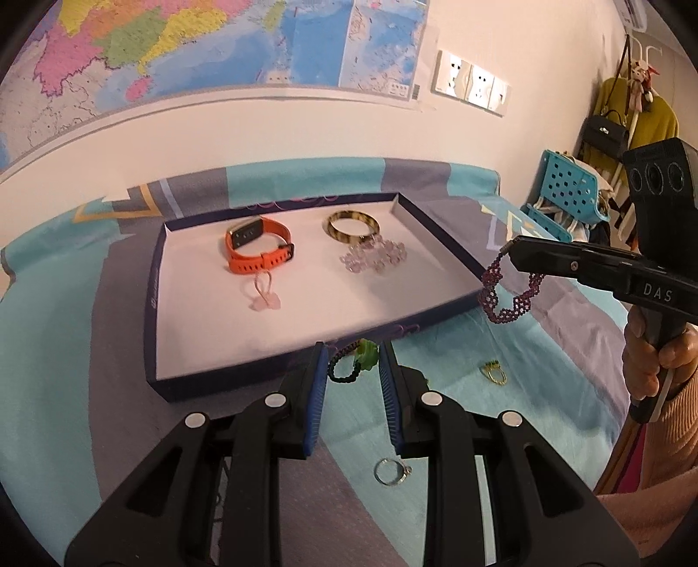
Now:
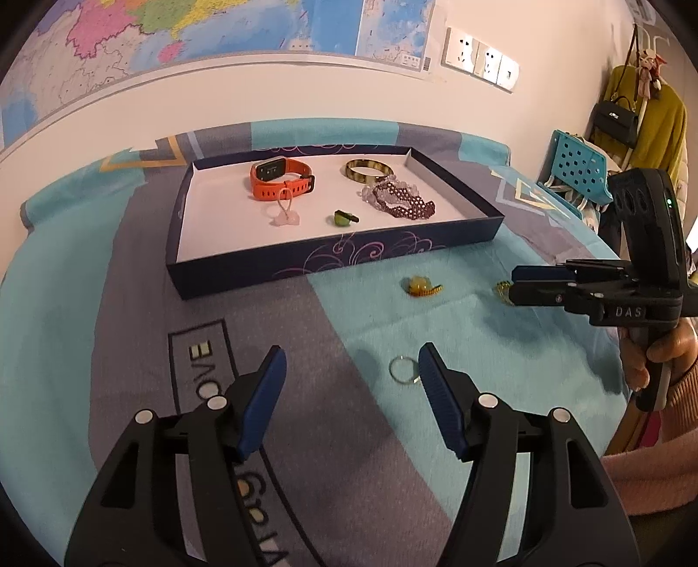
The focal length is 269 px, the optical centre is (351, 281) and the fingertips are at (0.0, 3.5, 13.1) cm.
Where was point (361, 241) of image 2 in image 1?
[344, 343]
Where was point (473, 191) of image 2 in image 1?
[462, 248]
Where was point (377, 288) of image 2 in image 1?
[361, 388]
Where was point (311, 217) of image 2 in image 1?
[291, 297]
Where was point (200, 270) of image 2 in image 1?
[181, 384]
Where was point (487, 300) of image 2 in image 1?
[475, 382]
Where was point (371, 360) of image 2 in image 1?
[357, 465]
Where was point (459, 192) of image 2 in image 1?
[448, 248]
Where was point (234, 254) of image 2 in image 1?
[212, 372]
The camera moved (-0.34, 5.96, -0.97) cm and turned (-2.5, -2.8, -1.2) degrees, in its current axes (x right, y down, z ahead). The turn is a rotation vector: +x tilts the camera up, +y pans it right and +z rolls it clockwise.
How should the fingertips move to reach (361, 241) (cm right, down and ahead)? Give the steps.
Same point in image 1: (344, 343)
Lens distortion: small
Corrected for the turn = (344, 343) rotated by (2.5, 2.8, 1.2) degrees = (356, 331)
Parallax in y = 331 - 241 = 90 px
Pixels from centre = 331 - 281 = 50 px
Depth = (focal length * move down - pixels from centre * move ahead) / parallax = (269 * 5.96 - 50 * (-0.97)) / 90 = (1603.24 - (-48.5)) / 90 = 1651.74 / 90 = 18.4 cm
Right of the camera = (x - centre x) * depth / focal length = (361 - 351) * 18.4 / 269 = 0.7 cm
Down from the camera = (y - centre y) * depth / focal length = (241 - 281) * 18.4 / 269 = -2.7 cm
From the fingertips = (right, down, depth) - fingertips = (0.7, -2.7, 18.4) - (0.0, 3.5, 13.1) = (0.7, -6.2, 5.3) cm
Between the fingers? no
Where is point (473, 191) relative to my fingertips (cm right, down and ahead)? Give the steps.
Same point in image 1: (462, 248)
Lens distortion: too large to triangulate
Depth ~ 27.0 cm
Right of the camera ~ 13.8 cm
Down from the camera ~ -10.2 cm
From the fingertips = (right, down, depth) - fingertips = (13.8, -10.2, 27.0) - (0.0, 3.5, 13.1) = (13.8, -13.7, 13.9) cm
Between the fingers? no
